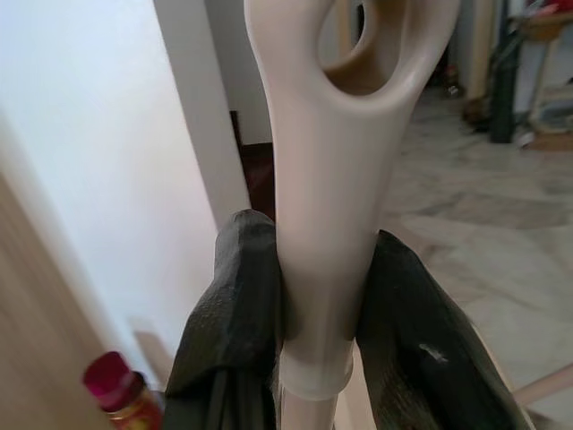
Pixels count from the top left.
The depth at the broom handle at x=336, y=179 is 60 mm.
The picture puts the surface at x=365, y=168 at a depth of 60 mm.
Given the surface at x=357, y=253 and the surface at x=29, y=361, the farther one from the lens is the surface at x=29, y=361.
